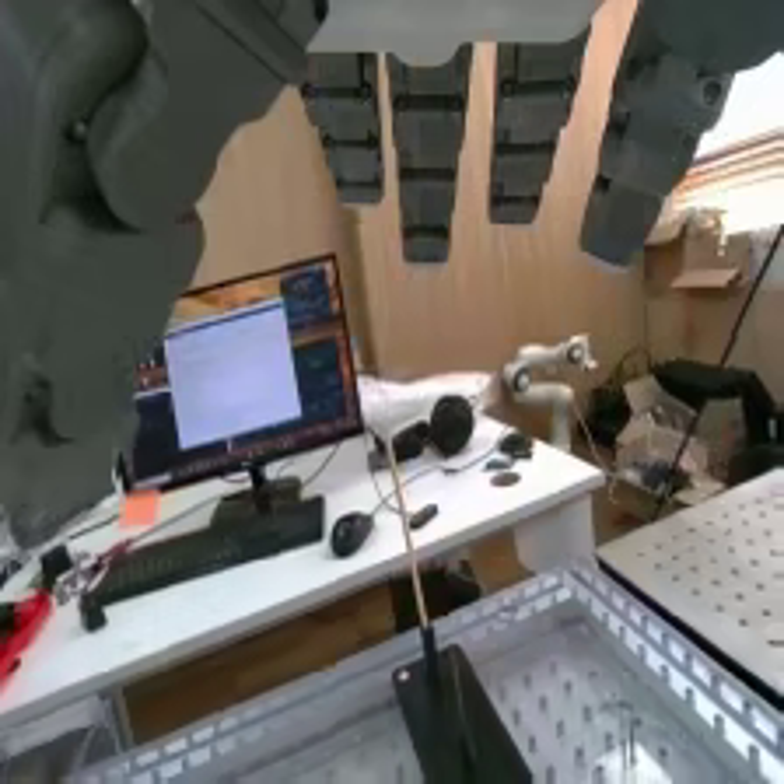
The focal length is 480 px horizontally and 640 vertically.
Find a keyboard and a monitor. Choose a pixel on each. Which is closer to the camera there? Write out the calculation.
Keyboard: pixel (239, 540), depth ≈ 93.5 cm
Monitor: pixel (253, 372), depth ≈ 108.5 cm
Depths: 93.5 < 108.5
Answer: keyboard
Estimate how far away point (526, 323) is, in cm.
301.8
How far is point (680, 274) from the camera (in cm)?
301.2
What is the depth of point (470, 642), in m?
0.473
